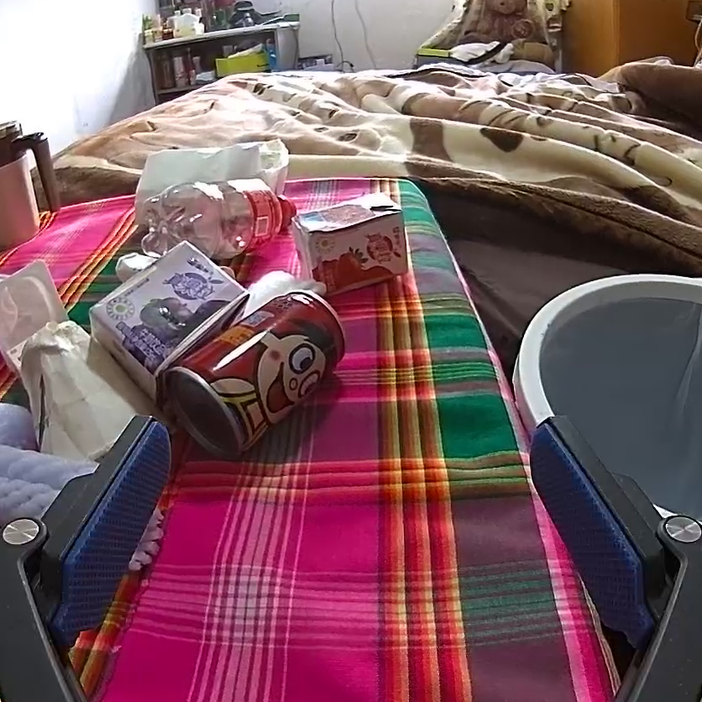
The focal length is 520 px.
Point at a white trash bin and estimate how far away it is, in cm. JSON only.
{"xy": [699, 392], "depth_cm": 32.9}
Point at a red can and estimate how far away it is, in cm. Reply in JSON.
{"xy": [242, 381], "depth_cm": 22.0}
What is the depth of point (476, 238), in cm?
59.2
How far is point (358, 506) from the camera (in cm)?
20.6
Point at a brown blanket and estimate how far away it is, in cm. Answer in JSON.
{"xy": [657, 169], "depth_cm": 67.6}
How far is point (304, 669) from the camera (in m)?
0.141
